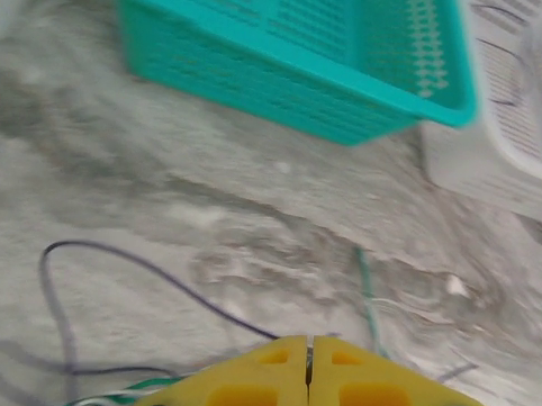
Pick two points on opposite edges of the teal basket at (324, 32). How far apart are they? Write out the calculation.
Real size ≈ 24.3 cm
Opposite edges: (123, 35), (463, 35)
Size in the image = 463 − 123 = 340 px
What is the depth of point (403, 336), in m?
0.327
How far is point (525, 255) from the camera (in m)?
0.434
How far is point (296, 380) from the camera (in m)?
0.071
